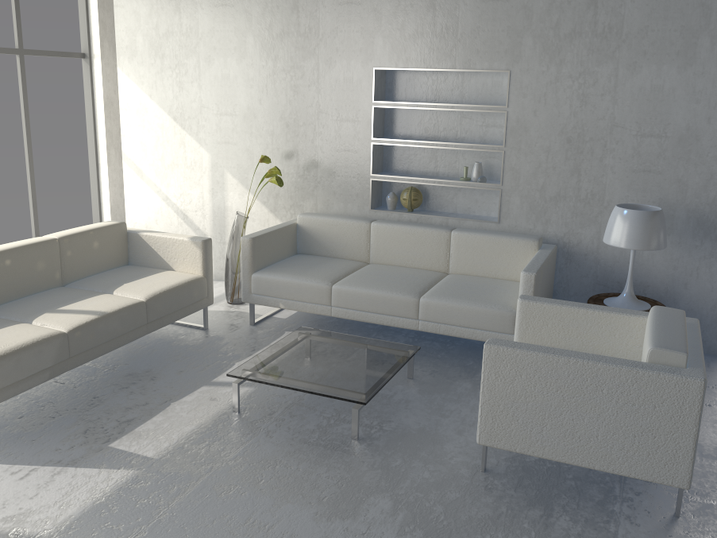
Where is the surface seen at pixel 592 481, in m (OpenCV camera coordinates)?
(0.97, 0.88, 2.90)

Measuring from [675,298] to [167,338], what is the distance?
3157 millimetres

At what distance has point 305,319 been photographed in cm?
479

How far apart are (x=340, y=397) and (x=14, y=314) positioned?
1766 mm

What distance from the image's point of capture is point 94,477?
9.40 ft

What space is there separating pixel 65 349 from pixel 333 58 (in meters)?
2.65

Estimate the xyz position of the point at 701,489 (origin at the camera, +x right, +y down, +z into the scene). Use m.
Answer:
(1.40, 0.90, 2.86)

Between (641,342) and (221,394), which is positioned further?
(221,394)

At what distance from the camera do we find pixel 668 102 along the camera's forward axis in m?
4.11

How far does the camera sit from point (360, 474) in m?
2.92

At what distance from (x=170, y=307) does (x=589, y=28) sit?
3.00m

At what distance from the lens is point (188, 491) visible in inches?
109

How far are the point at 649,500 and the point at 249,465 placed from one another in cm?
162

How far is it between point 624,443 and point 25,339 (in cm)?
263

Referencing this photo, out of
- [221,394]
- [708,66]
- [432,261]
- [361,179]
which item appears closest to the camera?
[221,394]

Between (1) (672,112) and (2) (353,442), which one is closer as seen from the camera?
(2) (353,442)

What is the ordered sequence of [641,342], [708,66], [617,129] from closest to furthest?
[641,342]
[708,66]
[617,129]

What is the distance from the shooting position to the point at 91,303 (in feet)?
12.5

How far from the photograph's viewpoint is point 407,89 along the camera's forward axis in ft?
16.2

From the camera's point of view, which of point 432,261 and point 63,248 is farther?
point 432,261

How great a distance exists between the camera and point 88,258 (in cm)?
432

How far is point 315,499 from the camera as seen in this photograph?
2743 millimetres

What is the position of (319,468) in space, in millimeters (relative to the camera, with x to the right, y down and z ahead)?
(-162, 834, 2963)
